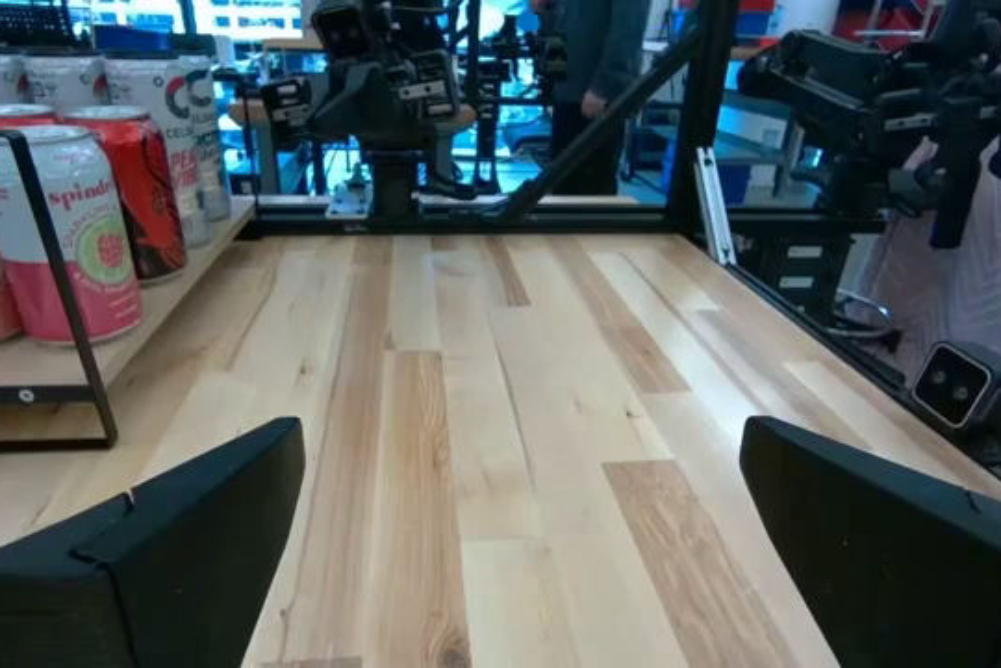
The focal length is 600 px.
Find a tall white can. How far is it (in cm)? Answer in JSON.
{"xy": [197, 64], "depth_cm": 47.6}
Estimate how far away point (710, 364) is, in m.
0.464
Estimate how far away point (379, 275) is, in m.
0.609
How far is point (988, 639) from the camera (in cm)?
6.2
